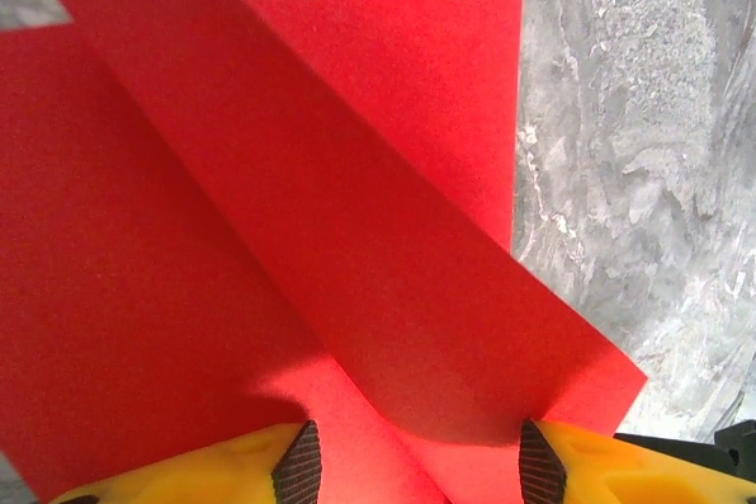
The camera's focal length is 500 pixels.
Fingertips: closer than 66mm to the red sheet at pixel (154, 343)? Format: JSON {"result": true}
